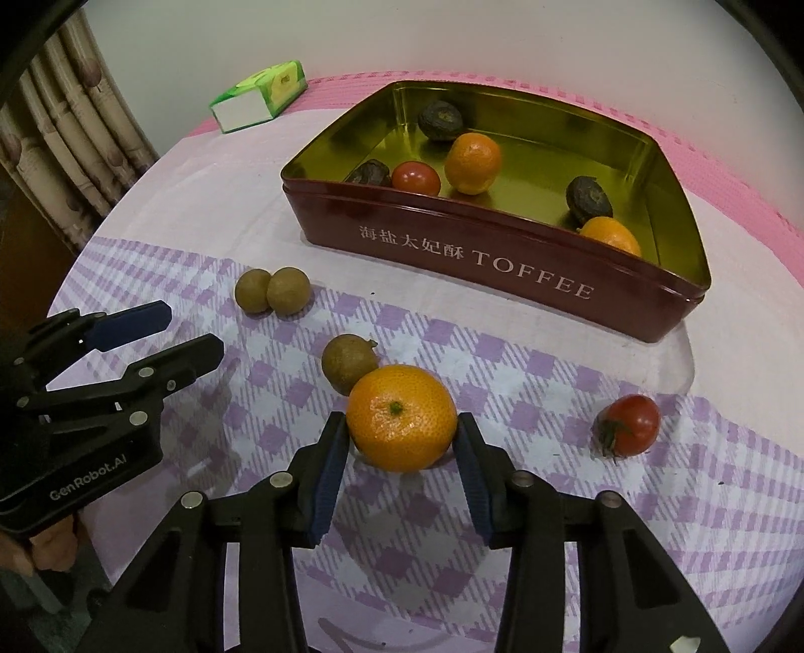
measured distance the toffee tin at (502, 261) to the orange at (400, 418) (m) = 0.09
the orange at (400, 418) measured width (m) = 0.04
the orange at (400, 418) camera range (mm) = 101
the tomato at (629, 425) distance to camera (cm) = 10
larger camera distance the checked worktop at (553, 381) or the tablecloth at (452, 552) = checked worktop
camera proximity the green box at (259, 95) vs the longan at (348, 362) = longan
